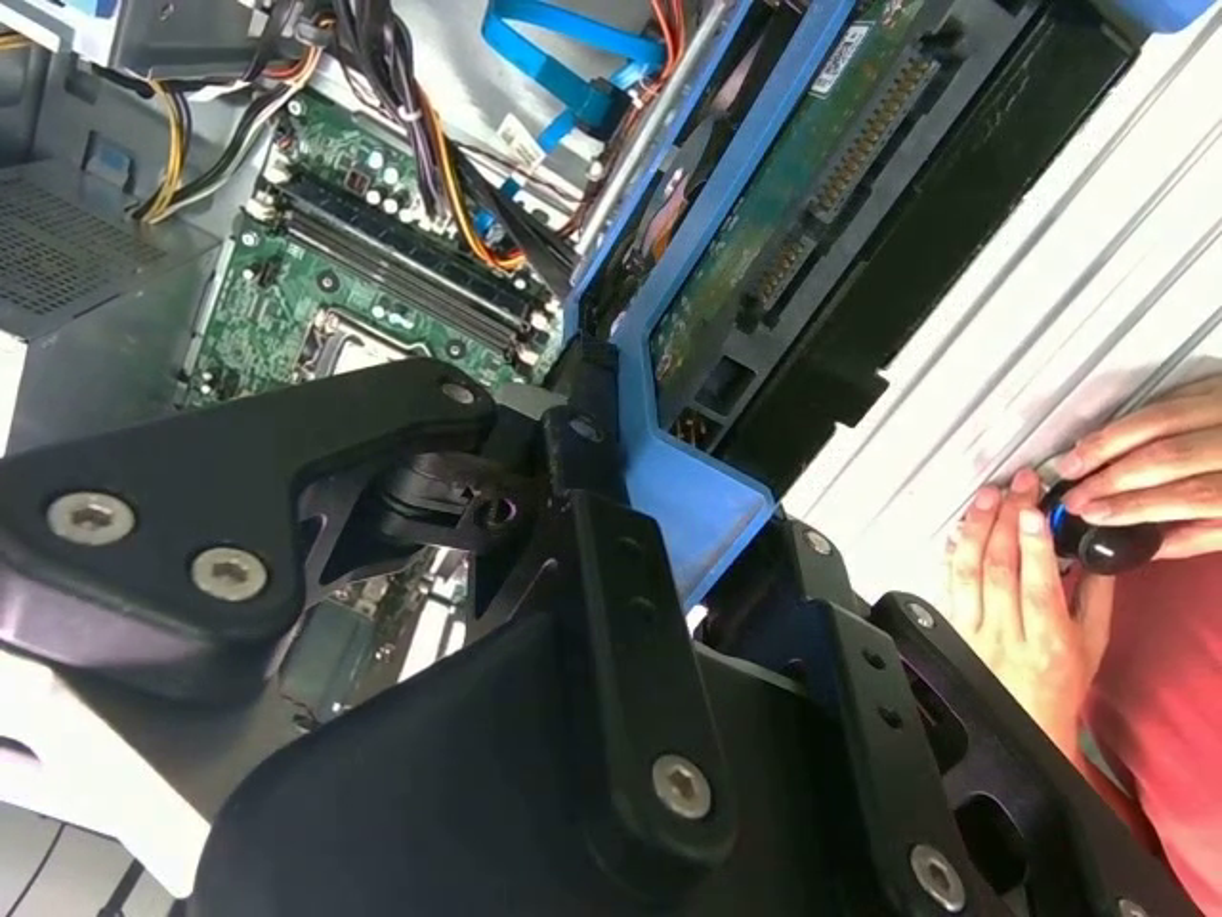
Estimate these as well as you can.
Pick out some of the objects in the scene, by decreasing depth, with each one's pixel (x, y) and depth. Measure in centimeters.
1. green circuit board: [281, 314]; 41.1 cm
2. green motherboard: [337, 264]; 39.3 cm
3. black wire bundle: [218, 172]; 37.2 cm
4. green circuit board: [338, 148]; 36.8 cm
5. black wire bundle: [545, 249]; 33.0 cm
6. blue ribbon cable: [548, 140]; 32.2 cm
7. black wire bundle: [373, 39]; 28.3 cm

